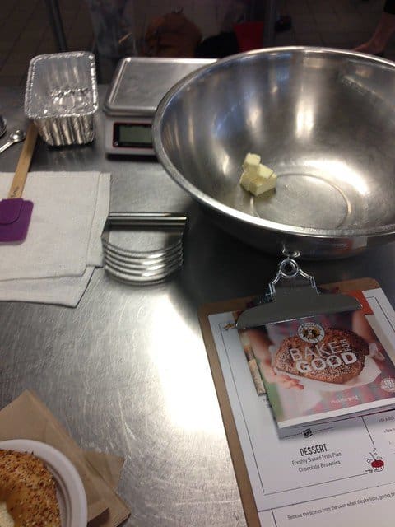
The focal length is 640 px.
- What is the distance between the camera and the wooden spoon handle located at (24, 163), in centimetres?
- About 93.3 cm.
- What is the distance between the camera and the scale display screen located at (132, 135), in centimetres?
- About 92.9 cm.
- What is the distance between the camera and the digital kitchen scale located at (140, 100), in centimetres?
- About 90.8 cm.
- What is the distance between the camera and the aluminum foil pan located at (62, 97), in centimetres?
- About 96.2 cm.
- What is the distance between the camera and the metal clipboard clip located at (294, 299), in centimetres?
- About 76.9 cm.
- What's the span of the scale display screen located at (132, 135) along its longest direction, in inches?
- About 2.2 in.
